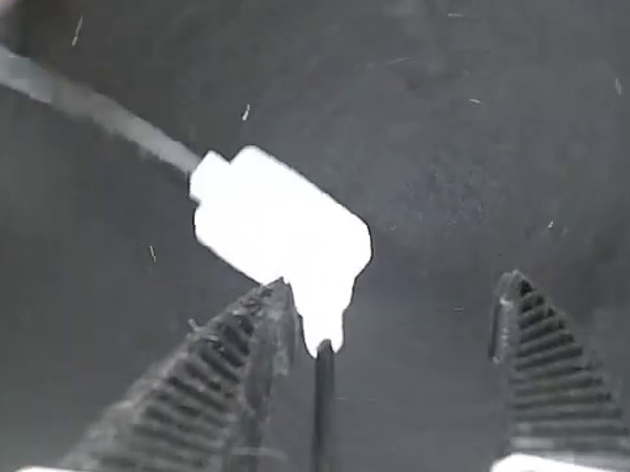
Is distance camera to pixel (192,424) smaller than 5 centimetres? No.
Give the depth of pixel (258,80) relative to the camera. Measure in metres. 0.175
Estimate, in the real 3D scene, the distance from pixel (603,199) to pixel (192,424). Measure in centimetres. 15.3
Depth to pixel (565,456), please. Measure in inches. 3.3
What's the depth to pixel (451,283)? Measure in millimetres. 200
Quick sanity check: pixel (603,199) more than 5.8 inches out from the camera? Yes.
